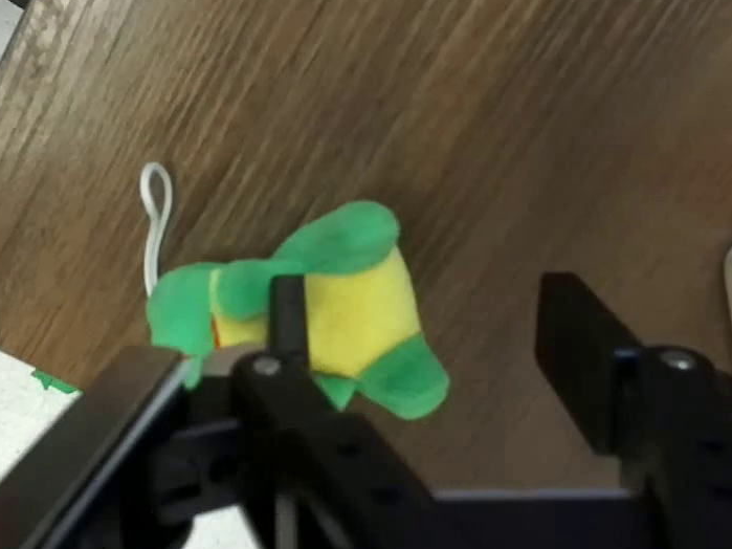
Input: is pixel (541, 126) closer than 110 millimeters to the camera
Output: no
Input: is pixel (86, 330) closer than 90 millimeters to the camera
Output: no
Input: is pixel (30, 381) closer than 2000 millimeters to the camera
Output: yes
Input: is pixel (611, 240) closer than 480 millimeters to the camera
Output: yes
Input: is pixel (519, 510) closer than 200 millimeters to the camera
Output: yes
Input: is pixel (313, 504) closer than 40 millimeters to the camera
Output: no
